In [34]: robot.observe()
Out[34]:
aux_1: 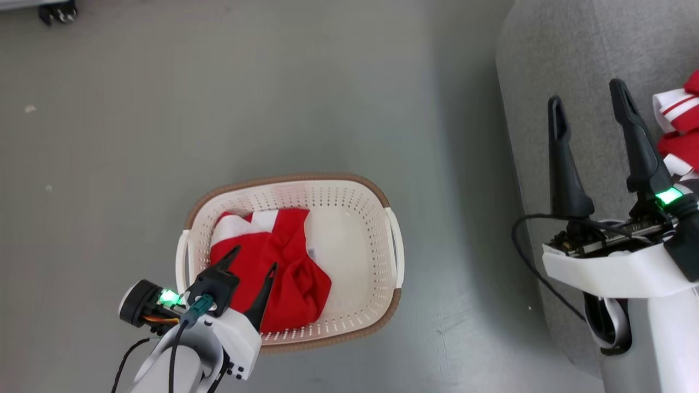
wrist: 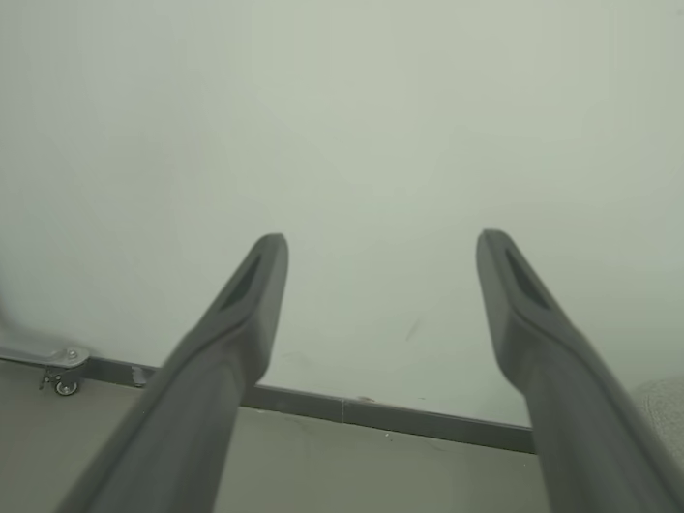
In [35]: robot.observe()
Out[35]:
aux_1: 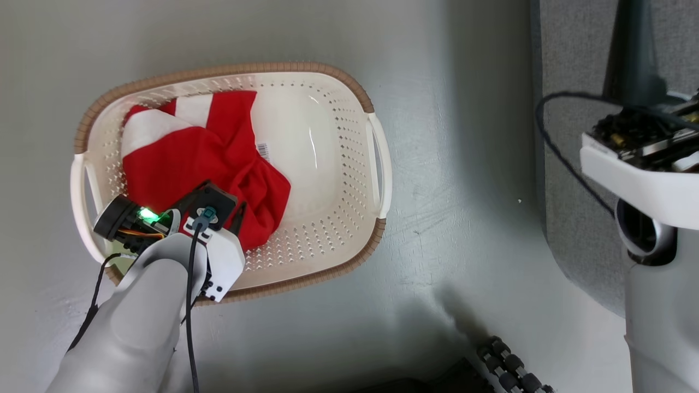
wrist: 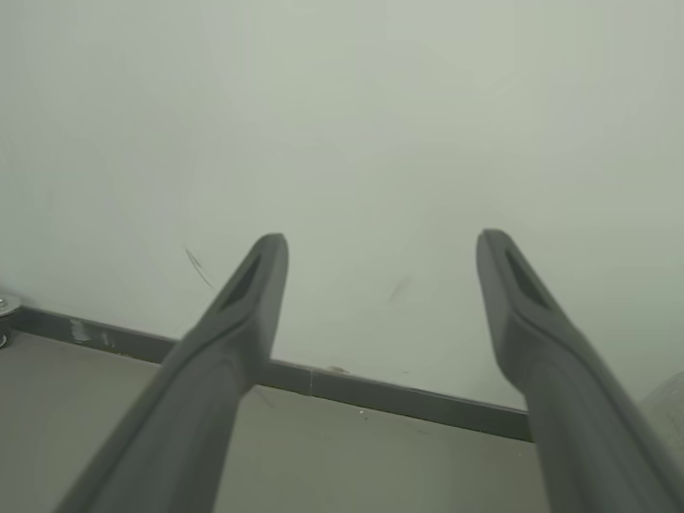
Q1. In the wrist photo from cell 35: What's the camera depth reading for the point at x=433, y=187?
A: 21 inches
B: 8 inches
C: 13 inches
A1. A

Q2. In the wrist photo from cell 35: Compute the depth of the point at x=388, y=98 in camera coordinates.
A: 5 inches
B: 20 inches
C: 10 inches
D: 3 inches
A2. B

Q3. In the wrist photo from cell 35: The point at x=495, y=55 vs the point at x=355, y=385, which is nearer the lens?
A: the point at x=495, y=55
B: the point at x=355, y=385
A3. A

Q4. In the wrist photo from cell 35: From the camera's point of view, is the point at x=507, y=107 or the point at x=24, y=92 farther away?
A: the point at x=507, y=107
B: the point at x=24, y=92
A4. B

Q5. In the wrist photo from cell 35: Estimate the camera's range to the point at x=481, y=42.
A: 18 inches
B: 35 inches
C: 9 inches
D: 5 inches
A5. A

